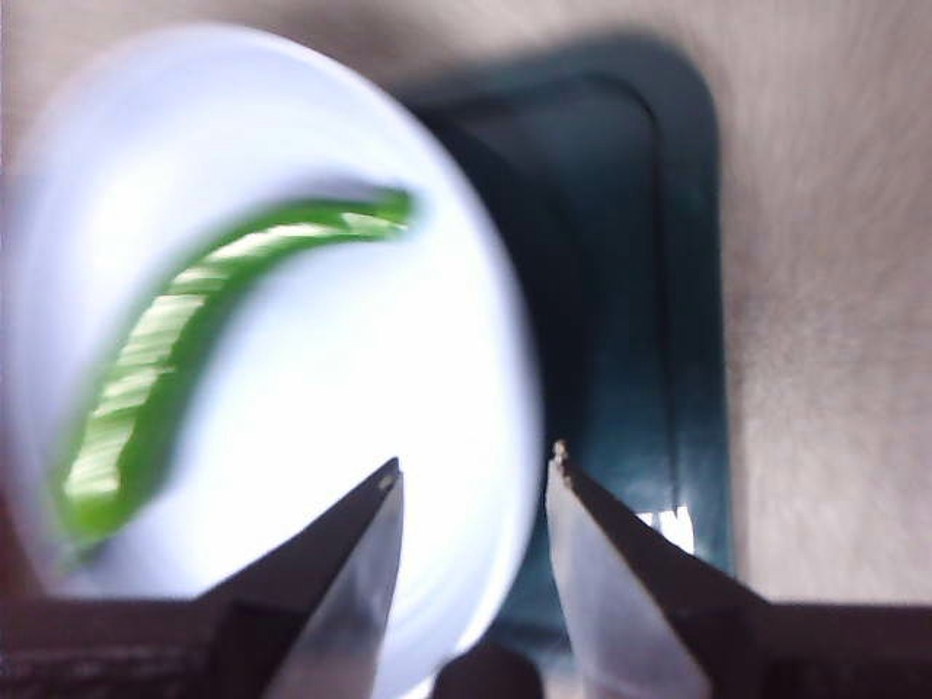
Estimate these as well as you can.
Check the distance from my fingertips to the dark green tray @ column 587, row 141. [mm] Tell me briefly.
94 millimetres in a straight line.
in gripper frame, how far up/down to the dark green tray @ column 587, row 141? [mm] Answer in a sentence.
Move the gripper 61 millimetres up.
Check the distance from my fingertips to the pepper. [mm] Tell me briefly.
148 millimetres in a straight line.
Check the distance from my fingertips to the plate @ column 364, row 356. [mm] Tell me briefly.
85 millimetres in a straight line.
